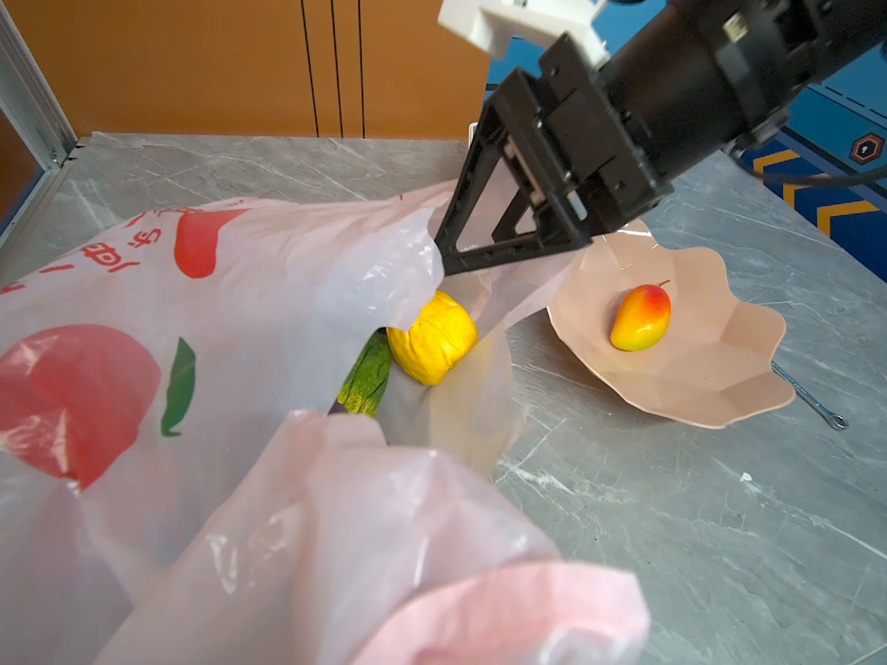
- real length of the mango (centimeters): 7.7
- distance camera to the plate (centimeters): 39.5
